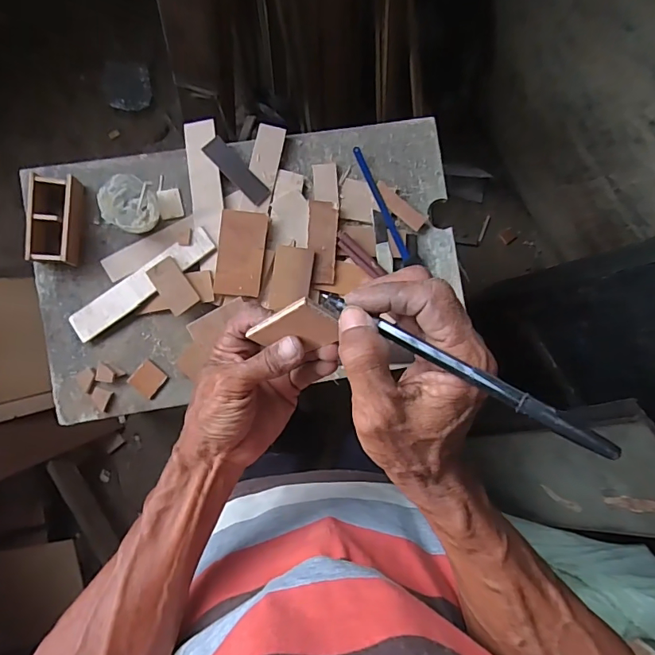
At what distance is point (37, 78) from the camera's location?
1171mm

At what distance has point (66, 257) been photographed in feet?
1.910

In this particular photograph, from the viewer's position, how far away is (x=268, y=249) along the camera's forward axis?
61.6cm

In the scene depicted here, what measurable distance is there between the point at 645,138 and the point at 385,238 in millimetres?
515

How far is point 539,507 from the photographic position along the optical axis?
3.251ft

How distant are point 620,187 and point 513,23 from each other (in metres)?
0.380

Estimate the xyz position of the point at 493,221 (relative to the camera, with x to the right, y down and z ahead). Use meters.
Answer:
(0.440, -0.282, 1.213)

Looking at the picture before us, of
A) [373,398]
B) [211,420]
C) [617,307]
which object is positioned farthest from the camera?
[617,307]

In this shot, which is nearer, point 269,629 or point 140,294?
point 269,629

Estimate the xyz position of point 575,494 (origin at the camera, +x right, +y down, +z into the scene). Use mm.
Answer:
(492, 332, 906)

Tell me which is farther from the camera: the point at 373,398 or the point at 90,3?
the point at 90,3

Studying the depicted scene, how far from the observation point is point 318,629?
24.8 centimetres

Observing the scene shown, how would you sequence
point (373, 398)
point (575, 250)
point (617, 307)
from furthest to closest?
point (575, 250) → point (617, 307) → point (373, 398)

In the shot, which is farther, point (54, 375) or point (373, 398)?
point (54, 375)

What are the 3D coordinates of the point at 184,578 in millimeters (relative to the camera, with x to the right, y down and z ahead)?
(-97, 171, 311)

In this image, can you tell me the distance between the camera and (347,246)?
0.617 metres

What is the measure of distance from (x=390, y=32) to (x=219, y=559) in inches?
35.68

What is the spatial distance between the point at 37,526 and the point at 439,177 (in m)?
1.121

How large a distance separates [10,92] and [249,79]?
0.618 meters

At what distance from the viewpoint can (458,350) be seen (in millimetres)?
223

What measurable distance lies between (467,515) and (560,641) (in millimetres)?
96

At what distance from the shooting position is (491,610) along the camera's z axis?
0.272 meters

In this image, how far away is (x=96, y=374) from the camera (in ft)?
1.977
